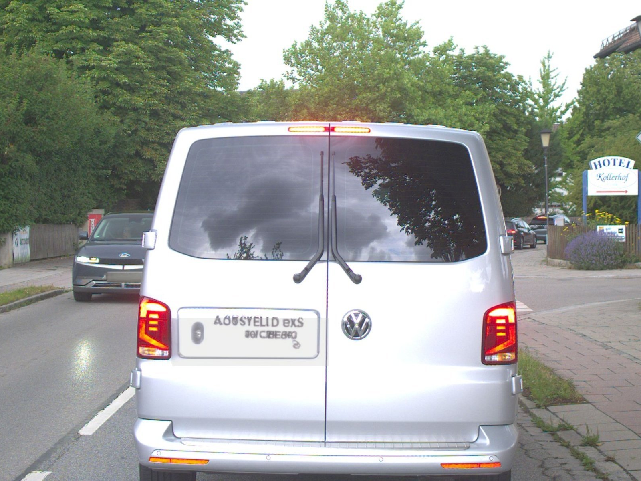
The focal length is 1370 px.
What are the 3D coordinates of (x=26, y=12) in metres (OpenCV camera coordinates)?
(-10.16, -7.82, 47.30)

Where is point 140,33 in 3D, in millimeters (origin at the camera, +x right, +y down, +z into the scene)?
(-6271, -7158, 47830)

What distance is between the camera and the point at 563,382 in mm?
11752

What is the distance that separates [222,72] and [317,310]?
46.3 m

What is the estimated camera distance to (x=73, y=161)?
41.6m

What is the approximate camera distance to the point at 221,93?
51.8 metres

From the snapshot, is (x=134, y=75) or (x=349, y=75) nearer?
(x=134, y=75)

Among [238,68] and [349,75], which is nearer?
[238,68]

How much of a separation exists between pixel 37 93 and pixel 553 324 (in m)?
19.9

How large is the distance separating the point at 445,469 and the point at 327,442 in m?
0.53

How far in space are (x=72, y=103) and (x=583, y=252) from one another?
45.1ft

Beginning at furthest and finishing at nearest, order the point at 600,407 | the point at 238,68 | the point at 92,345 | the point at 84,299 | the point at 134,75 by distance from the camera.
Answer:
the point at 238,68 → the point at 134,75 → the point at 84,299 → the point at 92,345 → the point at 600,407

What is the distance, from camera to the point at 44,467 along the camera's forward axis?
8318 mm

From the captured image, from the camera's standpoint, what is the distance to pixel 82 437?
9.39 meters

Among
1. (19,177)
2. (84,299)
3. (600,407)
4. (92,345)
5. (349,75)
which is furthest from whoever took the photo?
(349,75)

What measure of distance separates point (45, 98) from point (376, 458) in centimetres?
3039

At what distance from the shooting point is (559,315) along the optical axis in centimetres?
2043

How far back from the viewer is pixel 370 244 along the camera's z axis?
6.23 m

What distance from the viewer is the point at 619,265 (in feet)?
112

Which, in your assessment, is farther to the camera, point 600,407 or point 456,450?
point 600,407

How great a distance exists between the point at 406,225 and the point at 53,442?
4032 mm

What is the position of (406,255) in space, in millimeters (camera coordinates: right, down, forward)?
(385, 66, 6176)

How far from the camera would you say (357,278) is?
612cm
